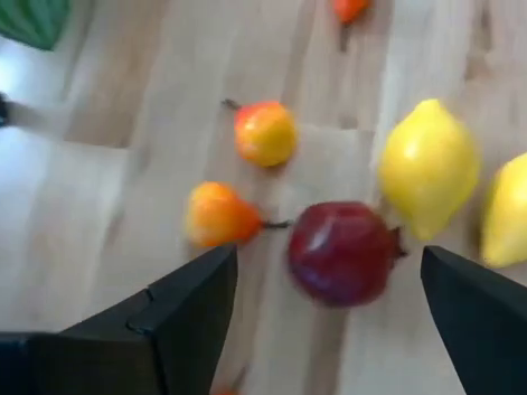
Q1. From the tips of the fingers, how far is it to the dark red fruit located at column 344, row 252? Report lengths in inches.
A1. It measures 1.0 inches.

